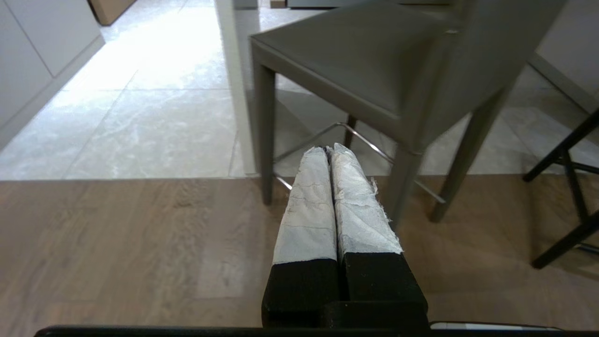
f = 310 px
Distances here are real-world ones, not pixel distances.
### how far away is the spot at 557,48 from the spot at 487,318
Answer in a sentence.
The segment joining the spot at 487,318 and the spot at 557,48 has a length of 5 ft.

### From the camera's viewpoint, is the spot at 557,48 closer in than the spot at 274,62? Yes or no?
No.

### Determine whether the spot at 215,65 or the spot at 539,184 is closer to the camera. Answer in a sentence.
Of the spot at 215,65 and the spot at 539,184, the one in front from the camera's view is the spot at 539,184.

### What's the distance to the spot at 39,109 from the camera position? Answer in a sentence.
The range from the camera to the spot at 39,109 is 4 ft.

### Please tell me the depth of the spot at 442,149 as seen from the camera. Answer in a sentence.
From the viewpoint of this photo, the spot at 442,149 is 4 ft away.

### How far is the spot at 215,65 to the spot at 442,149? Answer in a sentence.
From the spot at 215,65 to the spot at 442,149 it is 4 ft.

